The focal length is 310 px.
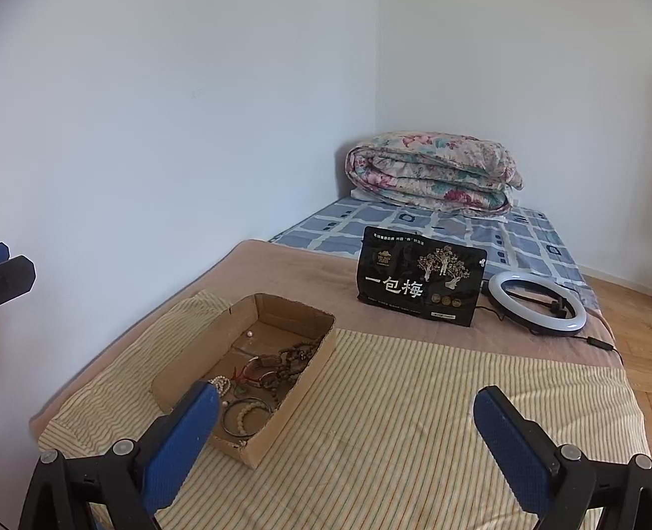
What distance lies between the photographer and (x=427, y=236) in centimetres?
97.5

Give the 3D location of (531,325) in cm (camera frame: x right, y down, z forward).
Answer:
(39.5, 10.9, 48.8)

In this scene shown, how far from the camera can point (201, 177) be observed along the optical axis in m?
0.672

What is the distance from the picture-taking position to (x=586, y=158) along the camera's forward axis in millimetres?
1131

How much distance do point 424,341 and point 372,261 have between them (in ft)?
0.590

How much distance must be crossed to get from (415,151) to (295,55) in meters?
0.594

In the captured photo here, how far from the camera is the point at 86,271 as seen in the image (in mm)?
442

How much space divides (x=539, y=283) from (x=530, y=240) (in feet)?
1.469

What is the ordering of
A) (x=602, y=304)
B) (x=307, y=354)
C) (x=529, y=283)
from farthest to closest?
1. (x=602, y=304)
2. (x=529, y=283)
3. (x=307, y=354)

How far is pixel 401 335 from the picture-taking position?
1.695 feet

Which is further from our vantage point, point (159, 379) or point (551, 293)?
point (551, 293)

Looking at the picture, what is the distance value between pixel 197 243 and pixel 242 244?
0.158 metres

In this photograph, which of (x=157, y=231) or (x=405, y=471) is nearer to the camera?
(x=405, y=471)

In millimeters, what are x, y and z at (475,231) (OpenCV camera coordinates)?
(543, -134, 1031)

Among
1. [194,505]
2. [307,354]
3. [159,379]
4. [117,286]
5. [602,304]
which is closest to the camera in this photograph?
[194,505]

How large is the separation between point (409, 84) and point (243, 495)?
1.808 m

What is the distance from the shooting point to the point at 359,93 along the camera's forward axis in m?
1.368

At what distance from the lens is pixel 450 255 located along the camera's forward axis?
517 mm

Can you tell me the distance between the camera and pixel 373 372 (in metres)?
0.438

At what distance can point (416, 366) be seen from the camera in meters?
0.443

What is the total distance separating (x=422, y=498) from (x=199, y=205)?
2.356ft

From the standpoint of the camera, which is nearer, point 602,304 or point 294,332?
point 294,332

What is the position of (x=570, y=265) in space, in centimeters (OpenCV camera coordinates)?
(82.4, -2.2, 80.1)
